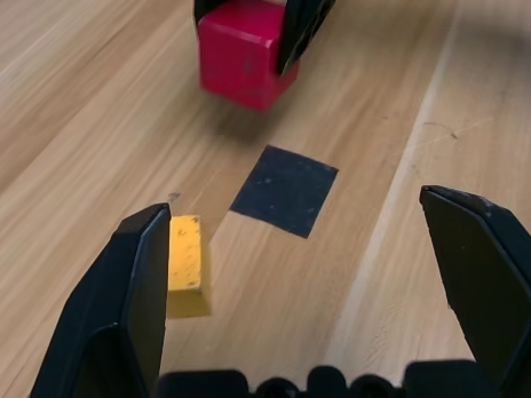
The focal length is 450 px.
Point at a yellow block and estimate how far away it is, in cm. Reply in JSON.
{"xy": [189, 286], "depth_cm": 20.6}
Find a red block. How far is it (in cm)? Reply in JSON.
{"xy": [239, 32], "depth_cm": 22.6}
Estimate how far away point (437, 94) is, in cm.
31.1
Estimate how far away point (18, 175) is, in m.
0.293
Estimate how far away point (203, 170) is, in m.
0.288
